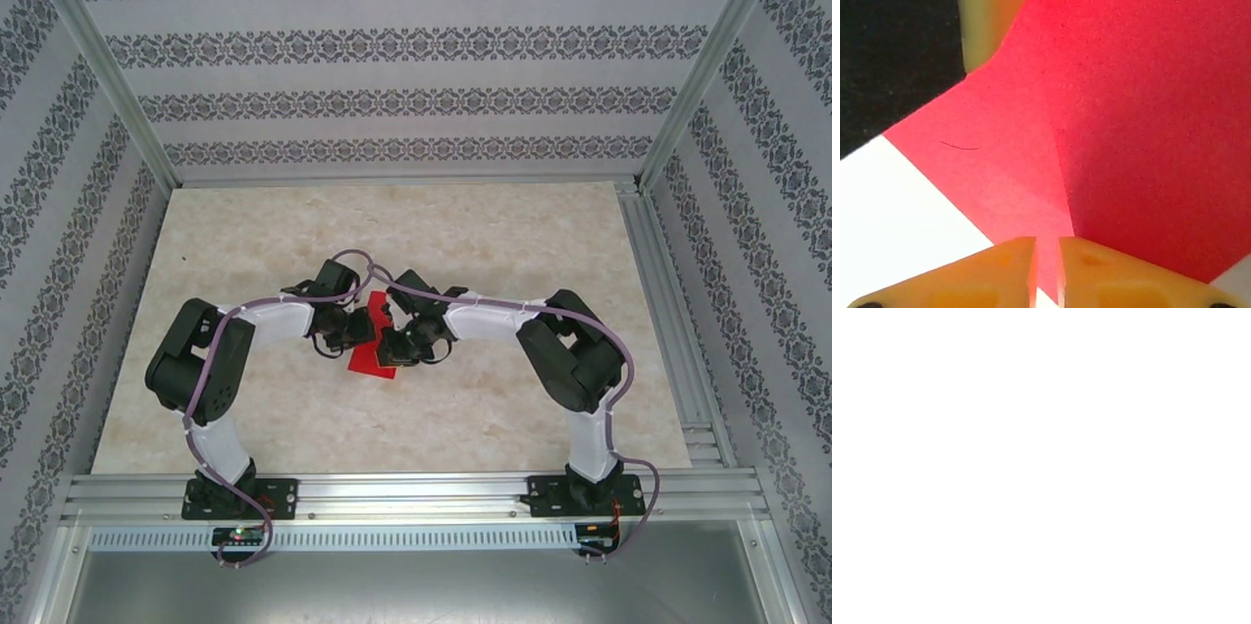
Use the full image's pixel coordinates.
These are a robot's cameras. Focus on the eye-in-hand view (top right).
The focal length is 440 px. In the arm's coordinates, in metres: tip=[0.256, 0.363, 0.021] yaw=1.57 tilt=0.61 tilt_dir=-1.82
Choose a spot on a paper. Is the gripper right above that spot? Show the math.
Paper: pixel (1191, 97)
Going straight down, the gripper lands at: (1073, 232)
Error right in the picture ≈ 0.024 m
Error up in the picture ≈ 0.037 m
Picture right, in the arm's axes = (cos(yaw), sin(yaw)) = (cos(1.57), sin(1.57)) = (0.001, 1.000)
Picture up, in the arm's axes = (-sin(yaw), cos(yaw)) = (-1.000, 0.001)
Move = error right * picture right + error up * picture up = 0.024 * (0.001, 1.000) + 0.037 * (-1.000, 0.001) = (-0.037, 0.024) m
New position = tip + move = (0.256, 0.363) + (-0.037, 0.024) = (0.219, 0.387) m
Distance to move = sqrt((-0.037)^2 + 0.024^2) = 0.044 m
Lined up (within 0.02 m)? 0.044 >= 0.02, so no
